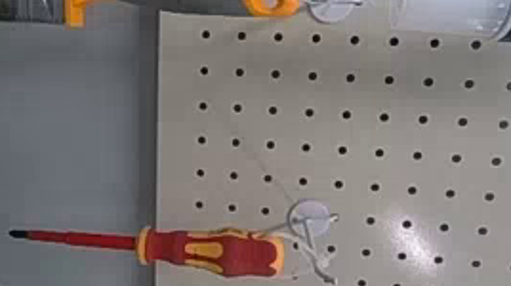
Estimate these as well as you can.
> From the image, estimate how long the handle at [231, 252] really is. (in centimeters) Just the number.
9.6
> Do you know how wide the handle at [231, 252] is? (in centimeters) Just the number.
2.5
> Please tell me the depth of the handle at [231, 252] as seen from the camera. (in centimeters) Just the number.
26.8
